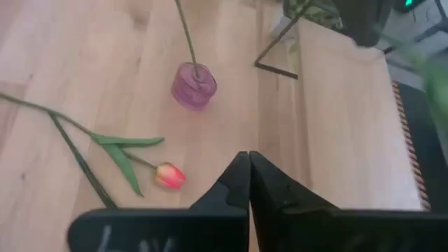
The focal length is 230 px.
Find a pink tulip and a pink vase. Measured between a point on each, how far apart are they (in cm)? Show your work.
Pink tulip: pixel (170, 178), depth ≈ 32.1 cm
Pink vase: pixel (193, 88), depth ≈ 34.8 cm
Offset across the image ≈ 13.4 cm
Depth offset = 34.8 − 32.1 = 2.7 cm
Total distance = √(offset across the image² + depth offset²) = √(13.4² + 2.7²) = 13.7 cm
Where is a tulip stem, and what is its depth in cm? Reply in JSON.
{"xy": [136, 158], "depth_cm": 34.1}
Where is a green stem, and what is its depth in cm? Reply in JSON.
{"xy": [190, 42], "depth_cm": 44.1}
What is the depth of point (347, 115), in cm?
33.1
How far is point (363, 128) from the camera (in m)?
0.34
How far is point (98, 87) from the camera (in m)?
0.35
